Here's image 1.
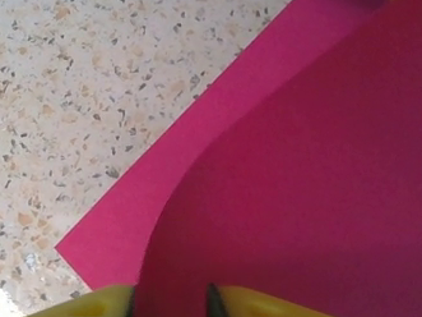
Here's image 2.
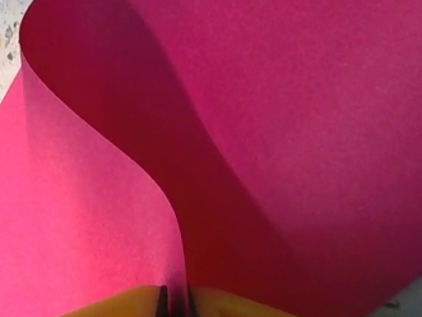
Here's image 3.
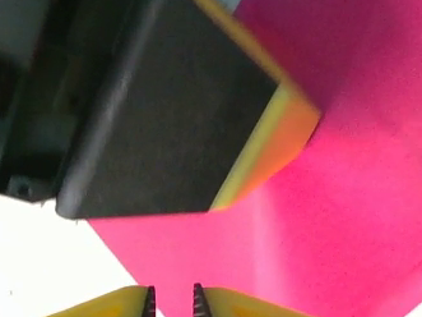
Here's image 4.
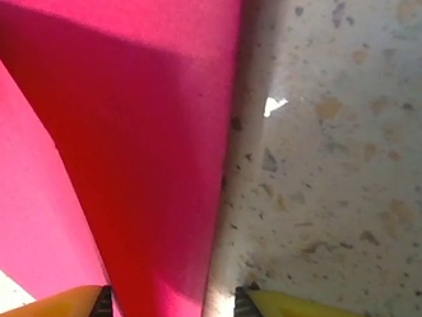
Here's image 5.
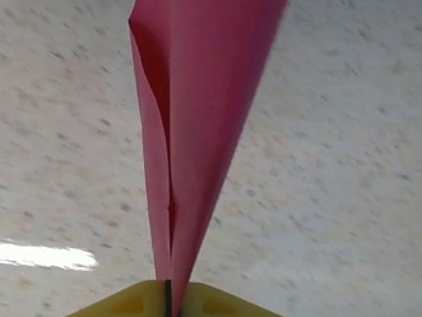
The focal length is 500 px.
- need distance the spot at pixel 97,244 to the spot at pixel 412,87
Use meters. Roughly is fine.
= 0.20
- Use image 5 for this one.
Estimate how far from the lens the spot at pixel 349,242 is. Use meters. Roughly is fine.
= 0.30
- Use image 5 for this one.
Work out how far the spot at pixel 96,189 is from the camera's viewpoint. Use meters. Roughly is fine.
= 0.24
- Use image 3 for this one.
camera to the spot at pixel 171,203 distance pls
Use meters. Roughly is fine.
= 0.12
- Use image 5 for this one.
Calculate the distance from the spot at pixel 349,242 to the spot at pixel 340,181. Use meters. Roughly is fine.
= 0.04
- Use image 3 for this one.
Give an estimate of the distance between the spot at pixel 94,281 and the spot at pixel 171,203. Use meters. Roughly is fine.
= 0.11
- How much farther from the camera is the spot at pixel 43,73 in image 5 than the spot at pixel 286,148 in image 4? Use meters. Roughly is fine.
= 0.14
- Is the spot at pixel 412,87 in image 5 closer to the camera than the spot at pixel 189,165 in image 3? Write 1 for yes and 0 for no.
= 0
